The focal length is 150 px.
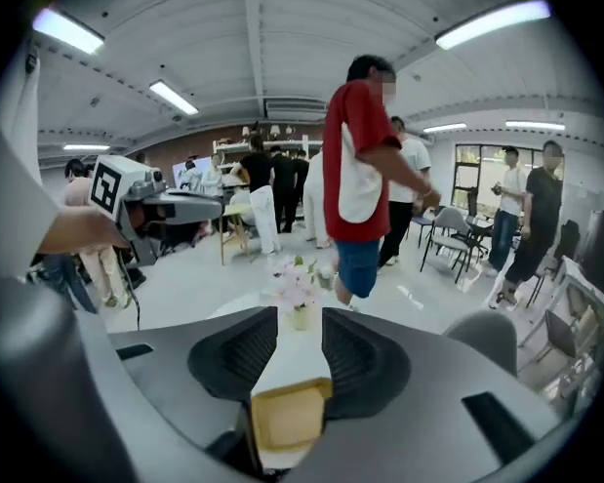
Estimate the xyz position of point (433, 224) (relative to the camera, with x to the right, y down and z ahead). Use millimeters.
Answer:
(1669, -200, 1510)

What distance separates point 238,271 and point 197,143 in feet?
13.13

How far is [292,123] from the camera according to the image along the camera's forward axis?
11.020ft

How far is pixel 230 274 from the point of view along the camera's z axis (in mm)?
1810

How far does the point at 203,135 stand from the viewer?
3.13 metres

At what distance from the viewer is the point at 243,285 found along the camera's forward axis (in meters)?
1.62

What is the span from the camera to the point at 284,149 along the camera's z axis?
3523 millimetres

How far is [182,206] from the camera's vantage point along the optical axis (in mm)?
198

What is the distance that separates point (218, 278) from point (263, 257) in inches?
28.33

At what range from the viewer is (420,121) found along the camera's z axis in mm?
2618

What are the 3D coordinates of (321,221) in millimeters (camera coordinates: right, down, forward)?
(294, -308, 2198)

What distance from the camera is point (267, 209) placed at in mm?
1858

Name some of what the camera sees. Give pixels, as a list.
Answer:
- container (290, 416)

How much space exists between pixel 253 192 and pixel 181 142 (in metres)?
3.85
